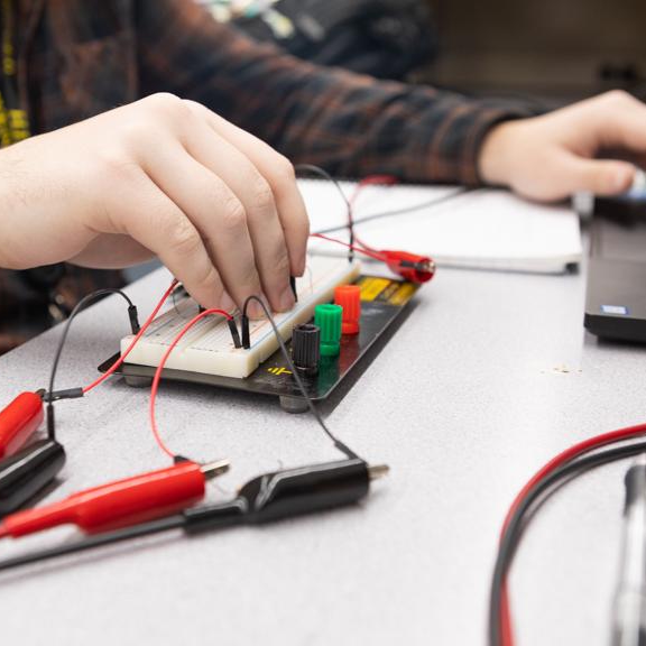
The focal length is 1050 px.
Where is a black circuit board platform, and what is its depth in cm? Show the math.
Pixel: (331, 368)
Opposite edges: (100, 370), (414, 303)
Size in the image = √((414 - 100)² + (370 - 303)²) = 321 px
Physical size ≈ 12.3 cm
Distance = focal length × physical size / size in the image = 1050 × 12.3 / 321 = 40.2 cm
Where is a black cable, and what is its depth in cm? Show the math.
Pixel: (300, 379)
Opposite edges: (252, 296), (347, 457)
Size in the image = √((347 - 252)² + (457 - 296)²) = 187 px
Physical size ≈ 6.2 cm
Distance = focal length × physical size / size in the image = 1050 × 6.2 / 187 = 34.8 cm
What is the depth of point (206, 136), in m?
0.416
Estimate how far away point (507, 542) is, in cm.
30.7
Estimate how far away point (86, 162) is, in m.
0.397
